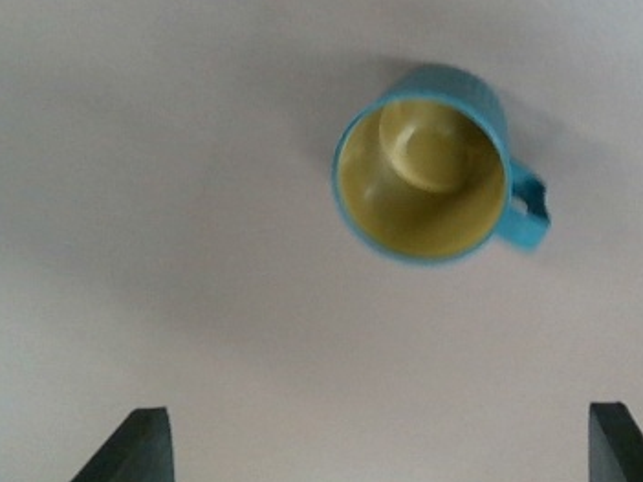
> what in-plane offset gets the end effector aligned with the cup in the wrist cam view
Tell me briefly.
That's 1.4cm right and 1.7cm up.
